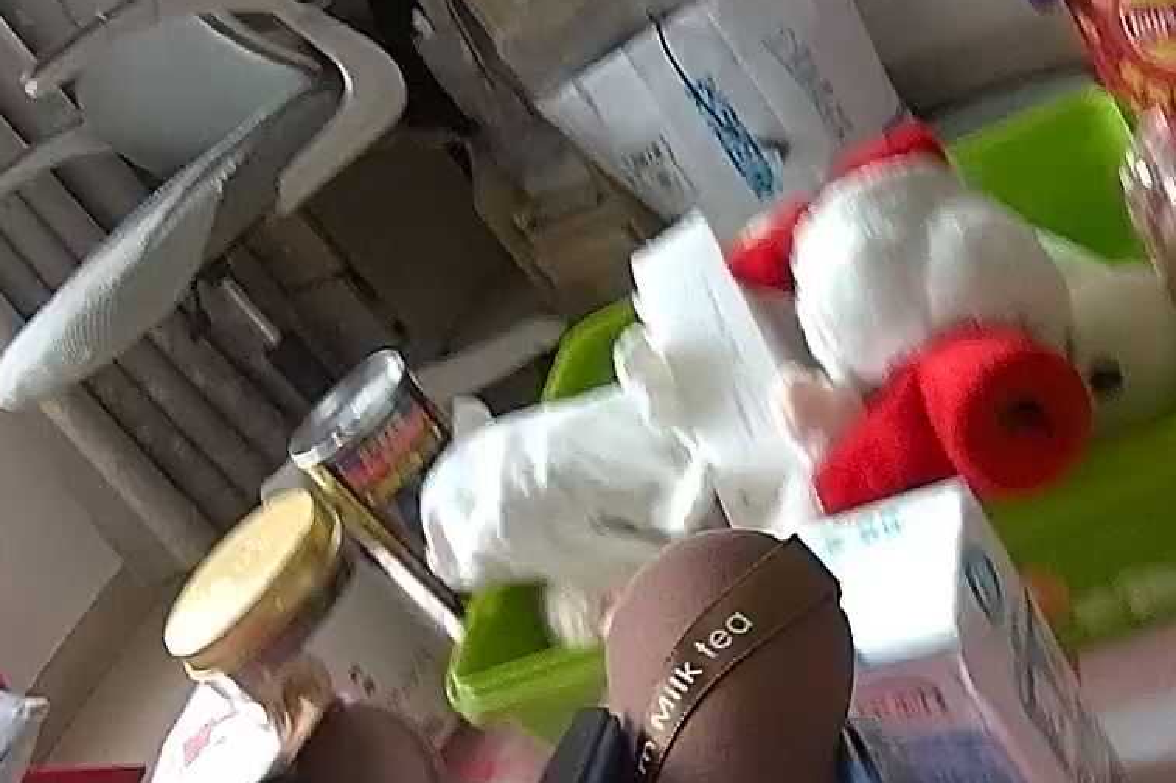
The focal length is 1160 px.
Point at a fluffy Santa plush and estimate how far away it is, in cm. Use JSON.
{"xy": [928, 302], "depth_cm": 26.3}
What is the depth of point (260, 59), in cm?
108.8
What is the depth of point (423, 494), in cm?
34.9
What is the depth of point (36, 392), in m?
1.101
